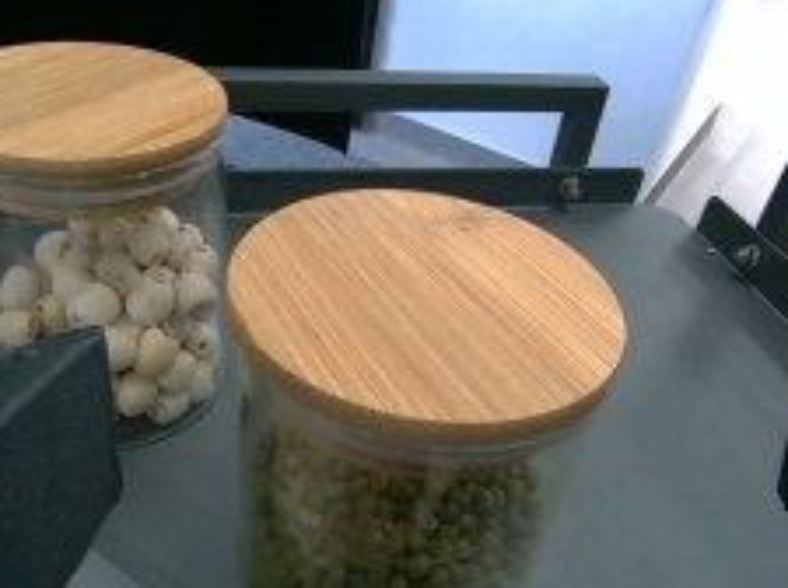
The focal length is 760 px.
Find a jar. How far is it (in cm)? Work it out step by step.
Pixel: (429, 330)
Edges: (243, 449), (576, 449)
Apparent size = 576 − 243 = 333 px
Physical size ≈ 5.6 cm
Distance = focal length × physical size / apparent size = 760 × 5.6 / 333 = 12.8 cm
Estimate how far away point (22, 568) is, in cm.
7.4
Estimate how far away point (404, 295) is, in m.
0.12
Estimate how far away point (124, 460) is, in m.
0.20
